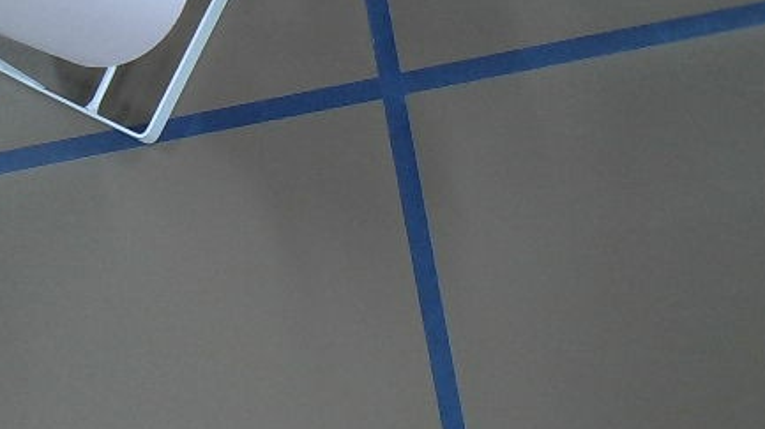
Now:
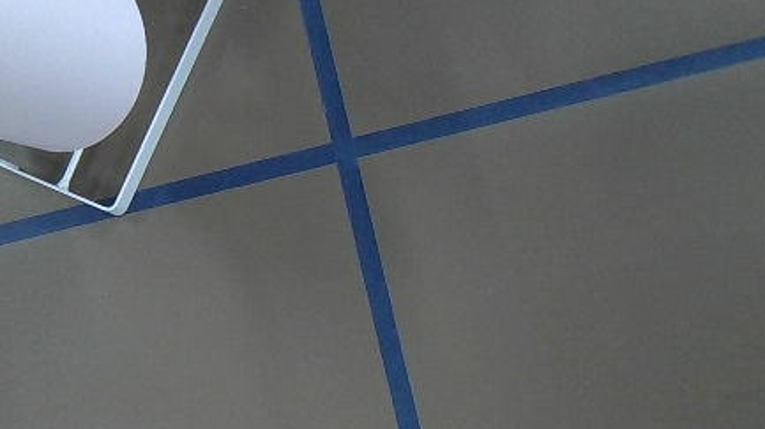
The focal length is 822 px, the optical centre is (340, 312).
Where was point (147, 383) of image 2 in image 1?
[172, 322]
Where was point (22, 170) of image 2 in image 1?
[48, 89]
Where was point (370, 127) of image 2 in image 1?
[419, 63]
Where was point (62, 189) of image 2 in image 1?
[91, 112]
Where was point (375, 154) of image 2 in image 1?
[423, 91]
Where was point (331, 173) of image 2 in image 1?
[376, 110]
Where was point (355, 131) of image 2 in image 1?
[404, 66]
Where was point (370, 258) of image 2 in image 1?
[412, 202]
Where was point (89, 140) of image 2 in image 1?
[126, 55]
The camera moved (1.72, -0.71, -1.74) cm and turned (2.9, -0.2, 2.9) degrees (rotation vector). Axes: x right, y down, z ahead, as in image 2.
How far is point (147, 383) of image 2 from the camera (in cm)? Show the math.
In image 1: (172, 322)
Lens distortion: small
With the camera's turn undone = (172, 322) rotated by (-2.9, 0.2, -2.9) degrees = (176, 372)
Shift in x = 176 − 147 = 29 px
Pixels from centre = 176 − 340 = -164 px
Depth = (focal length × move right − pixels from centre × move ahead) / shift = (822 × 1.72 − (-164) × (-1.74)) / 29 = (1413.84 − 285.36) / 29 = 1128.48 / 29 = 38.9 cm
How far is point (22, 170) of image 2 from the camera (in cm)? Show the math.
In image 1: (48, 89)
Lens distortion: small
With the camera's turn undone = (48, 89) rotated by (-2.9, 0.2, -2.9) degrees = (45, 148)
Shift in x = 45 − 22 = 23 px
Pixels from centre = 45 − 340 = -295 px
Depth = (focal length × move right − pixels from centre × move ahead) / shift = (822 × 1.72 − (-295) × (-1.74)) / 23 = (1413.84 − 513.3) / 23 = 900.54 / 23 = 39.2 cm
